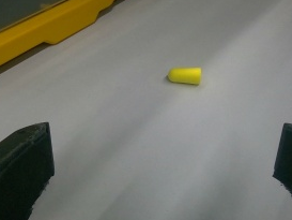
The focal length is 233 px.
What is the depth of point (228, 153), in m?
0.149
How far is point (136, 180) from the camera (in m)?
0.139
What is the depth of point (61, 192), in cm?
13.4
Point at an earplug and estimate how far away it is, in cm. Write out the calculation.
Position in the image: (185, 76)
Edges: (167, 76), (201, 76)
Apparent span = 201 − 167 = 34 px
True span ≈ 2.6 cm
Depth = focal length × true span / apparent span = 233 × 2.6 / 34 = 17.8 cm
